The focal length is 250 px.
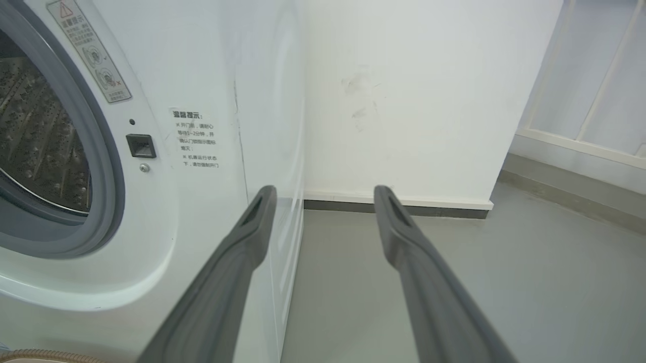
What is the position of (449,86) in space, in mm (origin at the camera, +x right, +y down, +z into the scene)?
(384, -279, 745)

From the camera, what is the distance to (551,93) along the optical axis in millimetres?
1156

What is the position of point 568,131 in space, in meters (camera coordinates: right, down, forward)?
(1.209, -0.232, 1.172)

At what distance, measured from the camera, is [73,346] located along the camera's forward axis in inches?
15.60

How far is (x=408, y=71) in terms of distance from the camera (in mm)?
736

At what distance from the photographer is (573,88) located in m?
1.110

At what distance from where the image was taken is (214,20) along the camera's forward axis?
0.531ft

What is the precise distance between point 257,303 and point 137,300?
16.0 centimetres

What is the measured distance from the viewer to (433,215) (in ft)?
3.077

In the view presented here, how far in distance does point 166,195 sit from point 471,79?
0.834 m

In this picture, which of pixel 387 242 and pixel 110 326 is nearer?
pixel 387 242

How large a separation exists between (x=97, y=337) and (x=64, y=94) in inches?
15.23

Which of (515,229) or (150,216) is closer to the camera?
(150,216)

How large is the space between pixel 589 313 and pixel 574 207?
611mm

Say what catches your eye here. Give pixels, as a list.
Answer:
- drum (41, 146)

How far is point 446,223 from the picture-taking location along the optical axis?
2.981 feet

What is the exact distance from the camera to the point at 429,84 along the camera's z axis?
2.454 ft

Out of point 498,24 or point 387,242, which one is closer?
point 387,242
